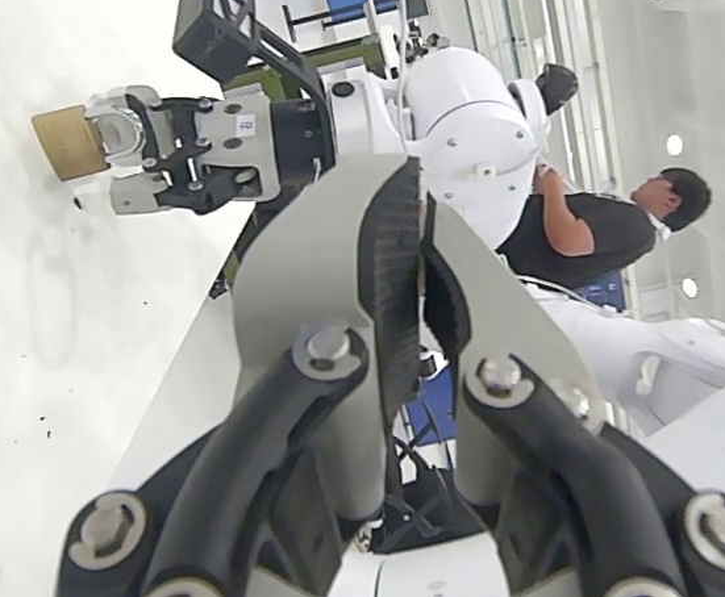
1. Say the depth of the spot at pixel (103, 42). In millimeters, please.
515 mm.
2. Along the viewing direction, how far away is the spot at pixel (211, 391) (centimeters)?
214.7 cm.
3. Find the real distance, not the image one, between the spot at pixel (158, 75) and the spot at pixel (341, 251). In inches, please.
23.2 in.
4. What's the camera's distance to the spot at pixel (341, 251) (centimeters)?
10.4 cm.
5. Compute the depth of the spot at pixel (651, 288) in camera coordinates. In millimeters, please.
5943 mm.
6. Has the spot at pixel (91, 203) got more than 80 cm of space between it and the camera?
No.
